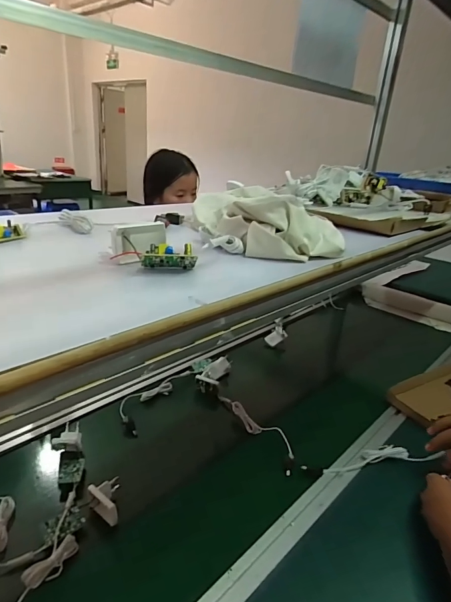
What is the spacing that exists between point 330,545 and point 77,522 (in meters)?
0.359

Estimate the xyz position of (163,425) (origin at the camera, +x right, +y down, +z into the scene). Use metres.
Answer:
(-0.124, 0.247, 0.777)

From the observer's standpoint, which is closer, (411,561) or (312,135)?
(411,561)

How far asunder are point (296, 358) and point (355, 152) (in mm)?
889

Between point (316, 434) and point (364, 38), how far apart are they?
62.25 inches

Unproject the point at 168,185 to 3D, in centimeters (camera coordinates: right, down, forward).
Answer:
(-17.9, -36.3, 122.6)

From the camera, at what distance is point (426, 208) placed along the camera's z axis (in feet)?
2.428

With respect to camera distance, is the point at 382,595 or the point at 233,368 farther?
the point at 233,368

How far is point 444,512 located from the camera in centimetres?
56.0

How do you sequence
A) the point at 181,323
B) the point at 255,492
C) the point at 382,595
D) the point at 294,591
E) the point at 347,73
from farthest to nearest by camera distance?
the point at 347,73 > the point at 255,492 > the point at 294,591 > the point at 382,595 > the point at 181,323

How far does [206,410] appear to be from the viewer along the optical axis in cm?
84.1

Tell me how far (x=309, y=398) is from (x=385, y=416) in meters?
0.951

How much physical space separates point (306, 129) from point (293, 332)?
88.0 cm

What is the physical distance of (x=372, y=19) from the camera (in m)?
1.293

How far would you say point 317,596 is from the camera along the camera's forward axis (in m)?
0.540

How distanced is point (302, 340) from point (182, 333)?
145.2cm

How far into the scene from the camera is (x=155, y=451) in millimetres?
720

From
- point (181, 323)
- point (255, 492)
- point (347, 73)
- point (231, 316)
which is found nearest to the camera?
point (181, 323)

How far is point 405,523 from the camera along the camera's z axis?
1.983 feet

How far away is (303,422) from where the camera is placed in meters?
1.848

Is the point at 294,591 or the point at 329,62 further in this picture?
the point at 329,62

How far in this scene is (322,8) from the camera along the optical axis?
1.224m

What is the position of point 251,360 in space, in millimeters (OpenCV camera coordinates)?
(131, 298, 1950)
